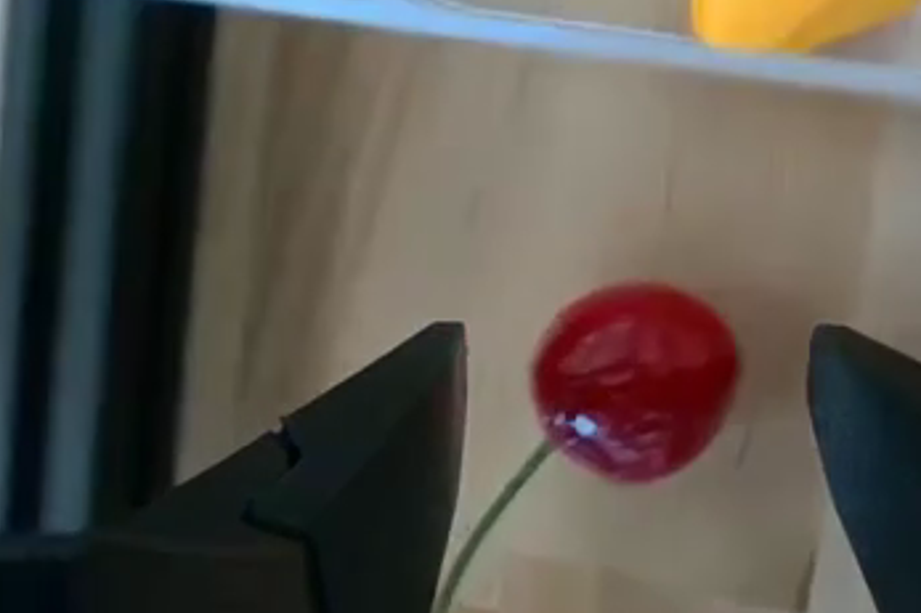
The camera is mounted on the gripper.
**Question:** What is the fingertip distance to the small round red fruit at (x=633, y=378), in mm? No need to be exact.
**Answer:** 9 millimetres

